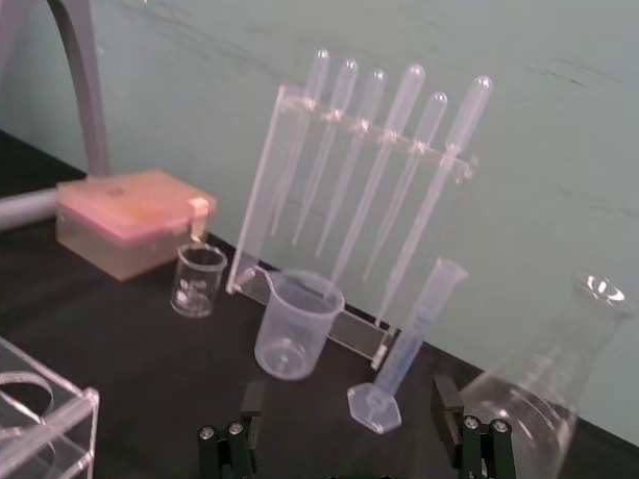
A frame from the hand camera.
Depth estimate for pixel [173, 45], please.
That's 70.7 centimeters.
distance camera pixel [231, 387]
It's 28.8 centimeters away.
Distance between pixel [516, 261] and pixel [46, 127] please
I get 95.9 centimeters.
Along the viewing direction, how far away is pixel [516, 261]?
59.7 centimeters, roughly.
